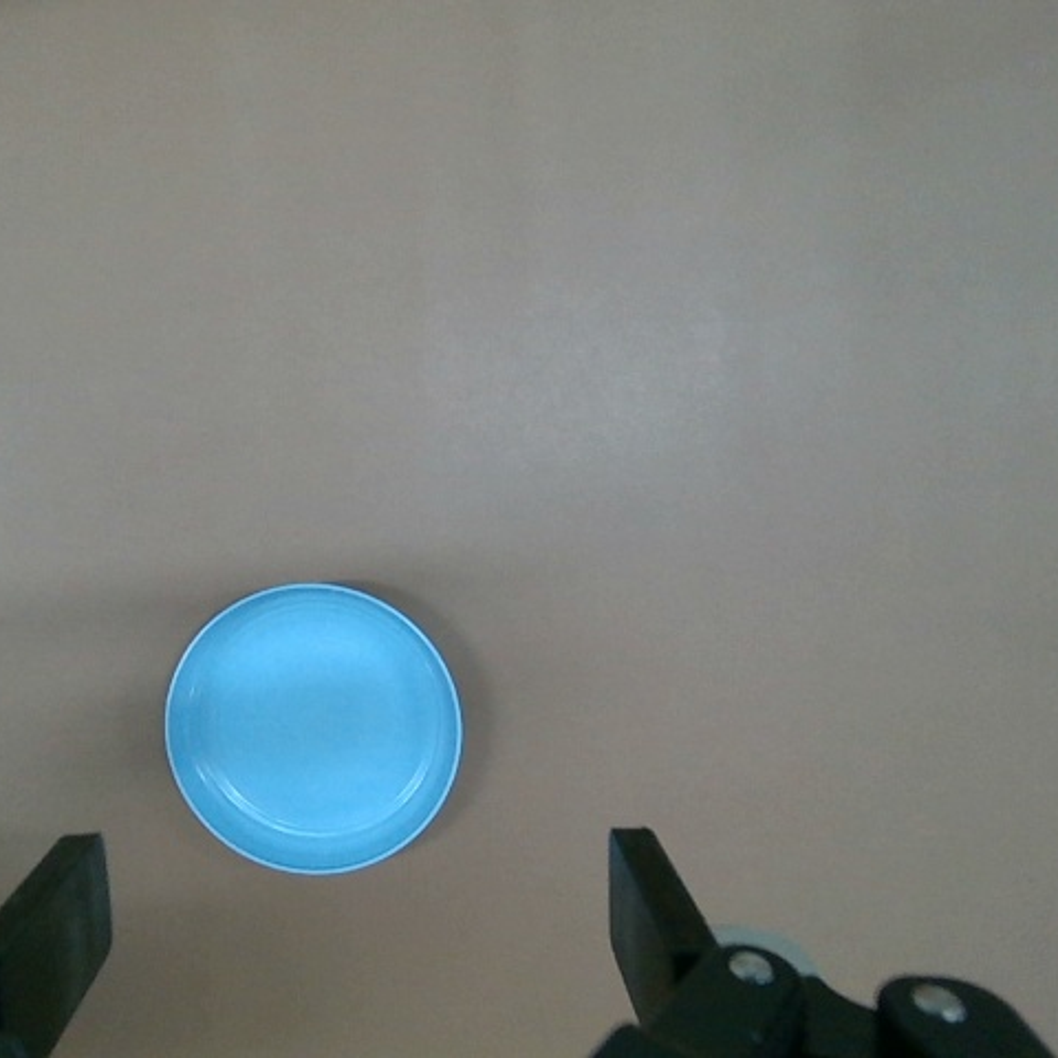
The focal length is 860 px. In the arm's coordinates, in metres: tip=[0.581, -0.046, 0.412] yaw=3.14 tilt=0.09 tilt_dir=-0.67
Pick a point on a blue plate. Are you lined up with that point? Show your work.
Blue plate: at (311, 699)
Spot straight below the gripper: (440, 584)
Gap right in the image ≈ -0.089 m
Gap up in the image ≈ -0.077 m
Image right, in the arm's axes = (cos(yaw), sin(yaw)) = (cos(3.14), sin(3.14)) = (-1.000, 0.002)
Image up, in the arm's axes = (-sin(yaw), cos(yaw)) = (-0.002, -1.000)
Move = gap right * image right + gap up * image up = -0.089 * (-1.000, 0.002) + (-0.077) * (-0.002, -1.000) = (0.089, 0.077) m
New position = tip + move = (0.581, -0.046) + (0.089, 0.077) = (0.670, 0.031) m
Distance to move = sqrt(0.089^2 + 0.077^2) = 0.118 m
Lined up (within 0.02 m)? 0.118 >= 0.02, so no
